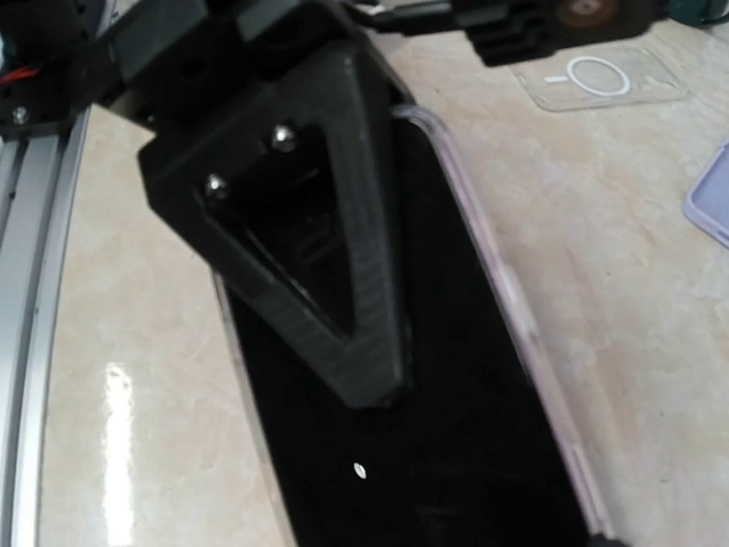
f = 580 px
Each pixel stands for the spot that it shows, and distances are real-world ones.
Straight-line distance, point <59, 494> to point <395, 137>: 222 millimeters.
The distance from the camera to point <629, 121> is 419 millimeters.
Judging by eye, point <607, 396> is 287 millimeters from the camera.
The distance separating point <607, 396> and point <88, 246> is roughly 299 millimeters.
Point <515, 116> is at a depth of 410 millimeters.
